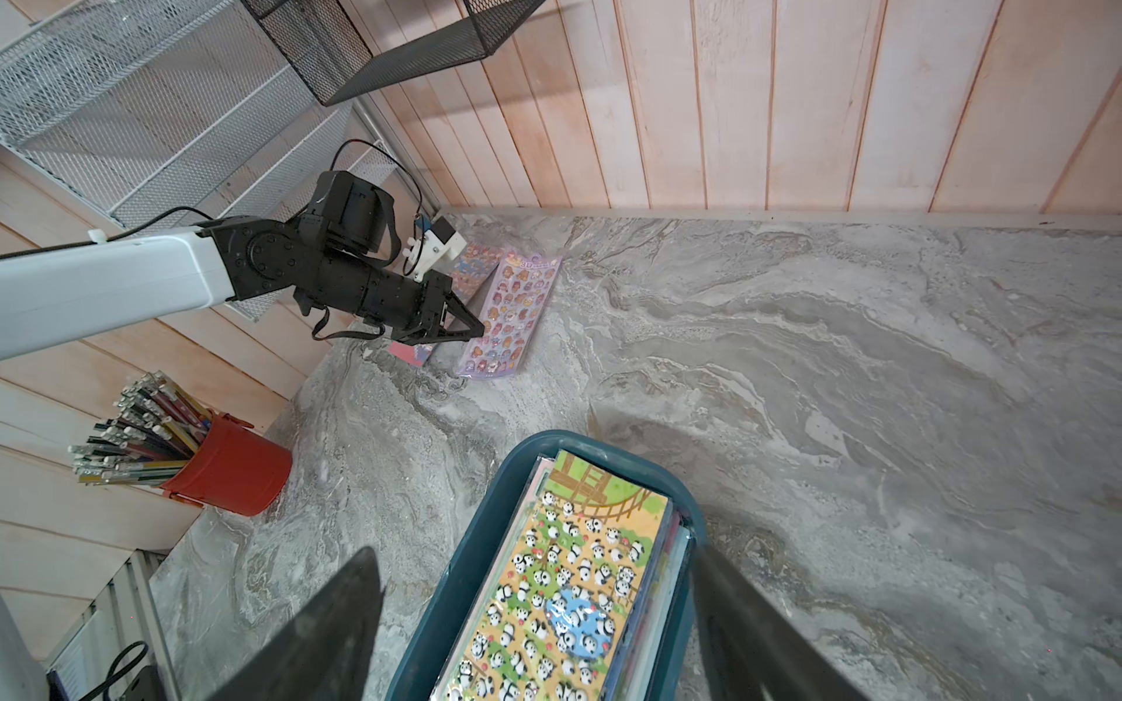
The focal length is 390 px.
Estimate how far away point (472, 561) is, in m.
0.30
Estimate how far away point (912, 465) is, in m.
0.27
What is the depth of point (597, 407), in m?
0.40
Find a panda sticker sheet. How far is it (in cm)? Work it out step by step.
Location: (539, 646)
Opposite edges: (499, 573), (623, 632)
Apparent size = √((623 - 499)² + (632 - 573)²) = 137 px
Actual size ≈ 9.4 cm
Depth = focal length × actual size / apparent size = 390 × 9.4 / 137 = 26.8 cm
